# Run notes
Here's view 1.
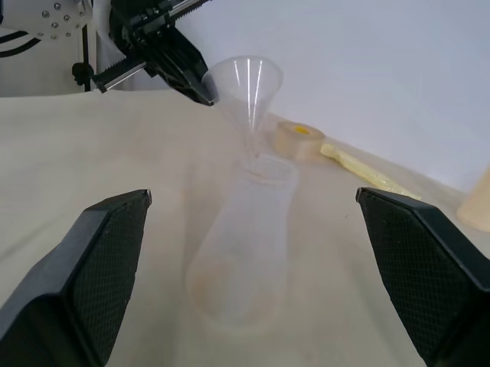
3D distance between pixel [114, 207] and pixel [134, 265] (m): 0.019
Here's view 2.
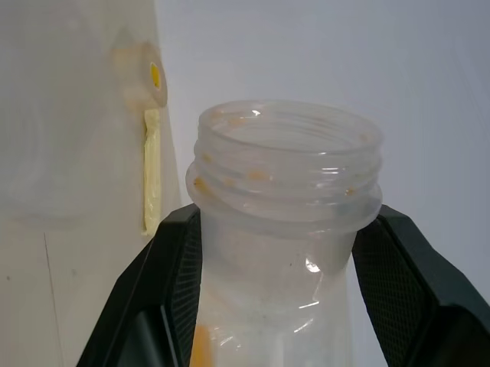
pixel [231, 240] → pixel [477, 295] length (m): 0.055
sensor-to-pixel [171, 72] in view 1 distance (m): 0.242
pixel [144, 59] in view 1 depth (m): 0.250
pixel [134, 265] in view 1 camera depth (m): 0.085
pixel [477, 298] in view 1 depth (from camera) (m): 0.057
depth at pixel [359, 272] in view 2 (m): 0.082
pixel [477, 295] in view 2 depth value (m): 0.058
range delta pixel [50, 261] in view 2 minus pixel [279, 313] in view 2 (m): 0.152
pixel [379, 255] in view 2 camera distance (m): 0.074
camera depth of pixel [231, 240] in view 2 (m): 0.082
